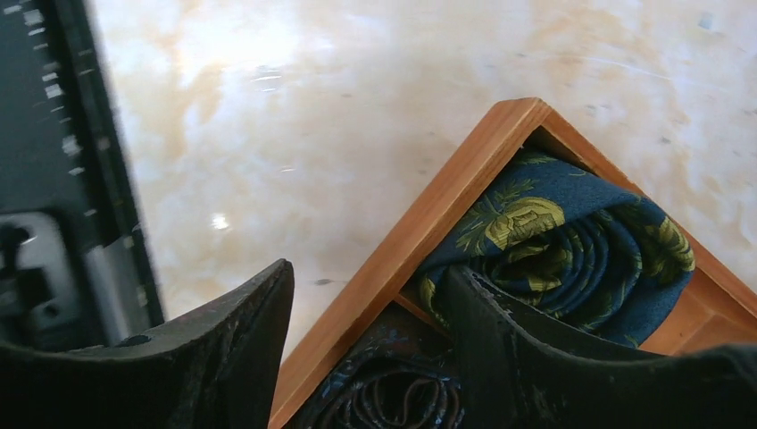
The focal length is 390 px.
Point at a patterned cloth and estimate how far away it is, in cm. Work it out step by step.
Location: (574, 245)
Endpoints: (459, 222), (666, 317)
Size in the image = √((666 - 459)² + (317 - 222)²) = 228 px
Real size ≈ 8.6 cm
Distance from the camera = focal length · real size / size in the image = 390 · 8.6 / 228 = 14.7 cm
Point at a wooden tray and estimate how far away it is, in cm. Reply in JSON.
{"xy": [711, 321], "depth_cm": 18.4}
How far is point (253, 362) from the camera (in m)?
0.100
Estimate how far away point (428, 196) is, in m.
0.174
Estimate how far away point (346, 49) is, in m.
0.172
